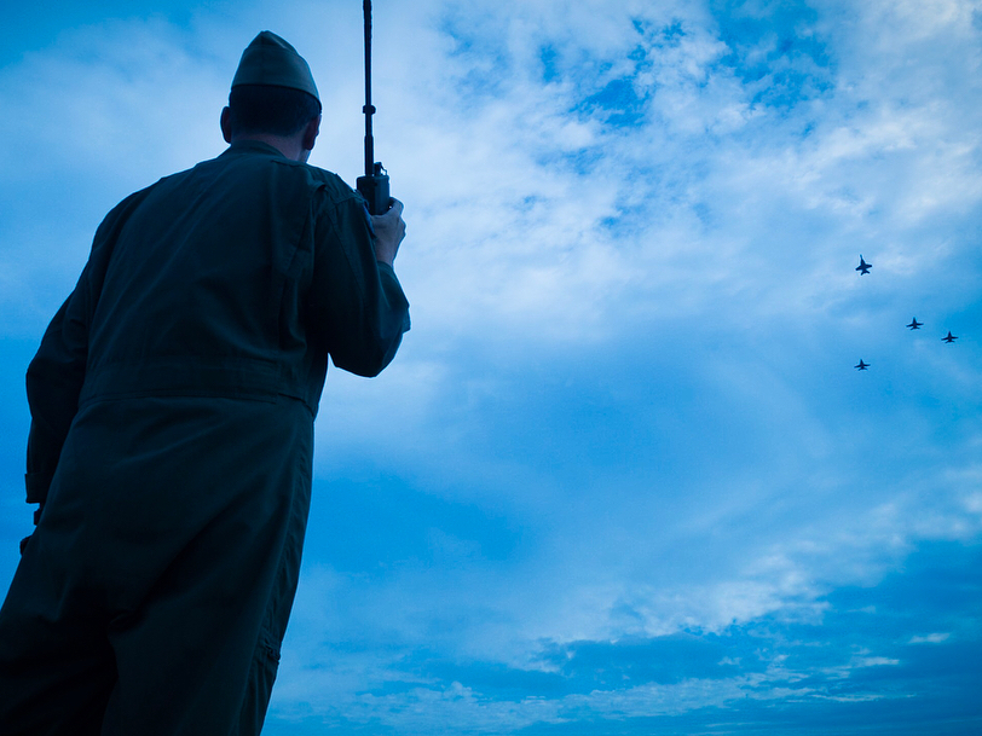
Camera-to-garrison cap range?
[A] 3.00 metres
[B] 9.66 metres
[C] 1.67 metres
[D] 5.38 metres
Answer: C
